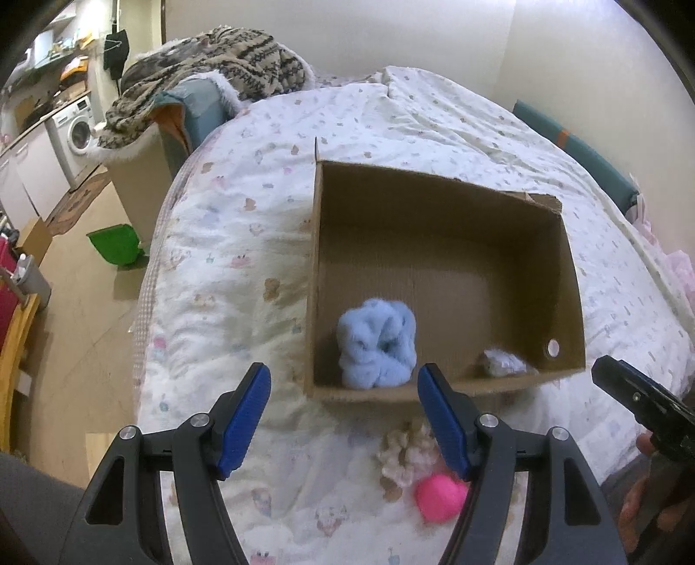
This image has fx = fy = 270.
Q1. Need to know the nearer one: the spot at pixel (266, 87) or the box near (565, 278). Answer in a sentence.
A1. The box near (565, 278) is the nearer one.

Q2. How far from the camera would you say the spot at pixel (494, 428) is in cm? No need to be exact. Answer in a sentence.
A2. I'd estimate 7 cm.

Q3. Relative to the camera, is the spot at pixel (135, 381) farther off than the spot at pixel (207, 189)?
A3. no

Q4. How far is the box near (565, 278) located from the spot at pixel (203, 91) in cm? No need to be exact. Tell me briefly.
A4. roughly 65 cm

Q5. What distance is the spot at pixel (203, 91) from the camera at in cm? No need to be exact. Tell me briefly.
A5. About 35 cm.

